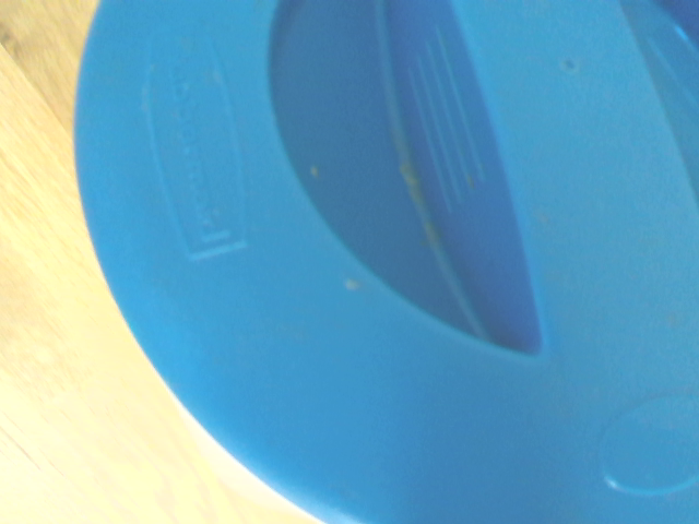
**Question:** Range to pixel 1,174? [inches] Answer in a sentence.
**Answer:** From the lens, pixel 1,174 is about 12.1 in away.

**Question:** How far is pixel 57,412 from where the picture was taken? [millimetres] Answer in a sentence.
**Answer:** Relative to the camera, pixel 57,412 sits at a depth of 374 mm.

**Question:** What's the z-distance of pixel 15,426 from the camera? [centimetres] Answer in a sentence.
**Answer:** The distance from the camera to pixel 15,426 is 37.0 cm.

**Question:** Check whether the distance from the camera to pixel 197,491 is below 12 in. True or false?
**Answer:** False.

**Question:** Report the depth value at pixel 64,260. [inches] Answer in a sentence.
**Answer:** The z-distance from the camera to pixel 64,260 is 13.1 in.

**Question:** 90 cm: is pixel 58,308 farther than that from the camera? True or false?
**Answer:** False.

